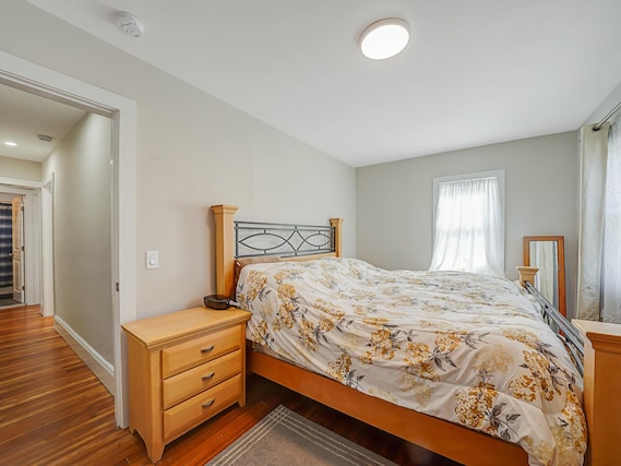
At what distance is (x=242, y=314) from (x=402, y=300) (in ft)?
3.88

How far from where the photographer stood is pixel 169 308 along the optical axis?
75.6 inches

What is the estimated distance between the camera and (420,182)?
3.91 m

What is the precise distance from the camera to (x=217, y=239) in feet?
7.18

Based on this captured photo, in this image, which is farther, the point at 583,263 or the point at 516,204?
the point at 516,204

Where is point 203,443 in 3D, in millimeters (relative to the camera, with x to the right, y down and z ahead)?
(-644, 1269, 1579)

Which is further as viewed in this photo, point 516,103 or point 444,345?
point 516,103

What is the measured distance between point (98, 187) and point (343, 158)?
3.01m

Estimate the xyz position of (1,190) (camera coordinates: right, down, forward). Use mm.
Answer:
(-4885, -674, 4152)

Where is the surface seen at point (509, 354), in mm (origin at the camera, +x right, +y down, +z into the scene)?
(840, 512, 1104)

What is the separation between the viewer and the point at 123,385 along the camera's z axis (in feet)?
5.52

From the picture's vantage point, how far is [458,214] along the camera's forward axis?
361 cm

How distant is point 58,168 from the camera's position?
11.0ft

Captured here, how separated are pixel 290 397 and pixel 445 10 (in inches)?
106

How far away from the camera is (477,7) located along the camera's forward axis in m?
1.36

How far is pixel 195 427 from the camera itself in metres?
1.69

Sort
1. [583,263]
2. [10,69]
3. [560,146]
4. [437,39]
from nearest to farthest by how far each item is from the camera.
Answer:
[10,69] < [437,39] < [583,263] < [560,146]

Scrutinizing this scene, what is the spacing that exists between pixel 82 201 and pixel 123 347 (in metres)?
1.85

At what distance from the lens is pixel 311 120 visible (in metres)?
2.72

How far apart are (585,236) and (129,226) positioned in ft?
12.8

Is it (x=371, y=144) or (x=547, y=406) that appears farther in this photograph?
(x=371, y=144)

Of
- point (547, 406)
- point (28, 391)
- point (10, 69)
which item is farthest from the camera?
point (28, 391)

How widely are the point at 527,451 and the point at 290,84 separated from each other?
2484mm
